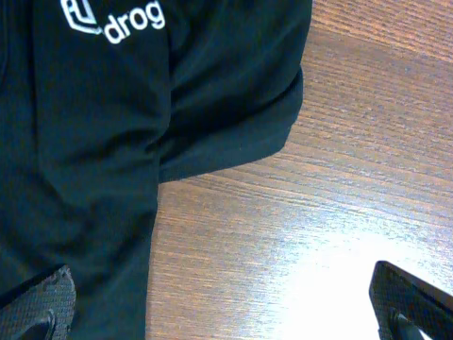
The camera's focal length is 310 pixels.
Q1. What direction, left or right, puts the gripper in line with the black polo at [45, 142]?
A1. left

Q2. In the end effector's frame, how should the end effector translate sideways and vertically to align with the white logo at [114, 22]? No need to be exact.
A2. The gripper should go 5 cm to the left and 7 cm up.

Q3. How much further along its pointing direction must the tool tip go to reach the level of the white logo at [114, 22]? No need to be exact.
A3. 9 cm or so.

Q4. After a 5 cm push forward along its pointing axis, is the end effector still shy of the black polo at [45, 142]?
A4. Yes.

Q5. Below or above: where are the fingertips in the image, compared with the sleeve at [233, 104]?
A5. In the image, the fingertips are below the sleeve at [233, 104].

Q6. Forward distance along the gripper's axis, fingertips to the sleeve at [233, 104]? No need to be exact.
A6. 9 cm in the pointing direction.

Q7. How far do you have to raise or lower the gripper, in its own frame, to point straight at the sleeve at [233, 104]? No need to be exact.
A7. The up/down move of the end effector in its own frame that lines it up with the sleeve at [233, 104] is 3 cm up.

